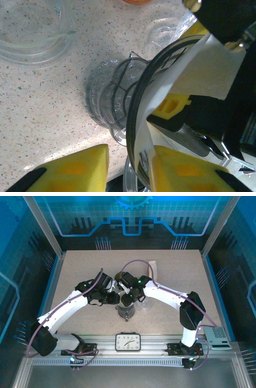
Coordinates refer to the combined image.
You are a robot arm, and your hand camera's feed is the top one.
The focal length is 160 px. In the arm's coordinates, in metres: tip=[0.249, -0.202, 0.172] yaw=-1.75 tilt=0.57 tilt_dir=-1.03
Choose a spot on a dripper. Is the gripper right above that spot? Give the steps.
Dripper: at (133, 120)
Going straight down, the gripper lands at: (130, 152)
Offset right in the picture ≈ -0.003 m
Offset up in the picture ≈ 0.024 m
Picture right, in the arm's axes = (cos(yaw), sin(yaw)) = (cos(-1.75), sin(-1.75)) = (-0.178, -0.984)
Picture up, in the arm's axes = (-sin(yaw), cos(yaw)) = (0.984, -0.178)
Move = offset right × picture right + offset up × picture up = -0.003 × (-0.178, -0.984) + 0.024 × (0.984, -0.178) = (0.024, -0.001) m
Goal = tip + move = (0.249, -0.202) + (0.024, -0.001) = (0.273, -0.203) m
Length of the move = √(0.024² + (-0.001)²) = 0.024 m
Lined up (within 0.02 m)? 0.024 ≥ 0.02, so no
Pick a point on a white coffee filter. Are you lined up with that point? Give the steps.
White coffee filter: at (207, 68)
Going straight down, the gripper lands at: (130, 152)
Offset right in the picture ≈ 0.031 m
Offset up in the picture ≈ 0.049 m
Picture right, in the arm's axes = (cos(yaw), sin(yaw)) = (cos(-1.75), sin(-1.75)) = (-0.178, -0.984)
Picture up, in the arm's axes = (-sin(yaw), cos(yaw)) = (0.984, -0.178)
Move = offset right × picture right + offset up × picture up = 0.031 × (-0.178, -0.984) + 0.049 × (0.984, -0.178) = (0.043, -0.039) m
Goal = tip + move = (0.249, -0.202) + (0.043, -0.039) = (0.292, -0.241) m
Length of the move = √(0.043² + (-0.039)²) = 0.058 m
Lined up (within 0.02 m)? 0.058 ≥ 0.02, so no
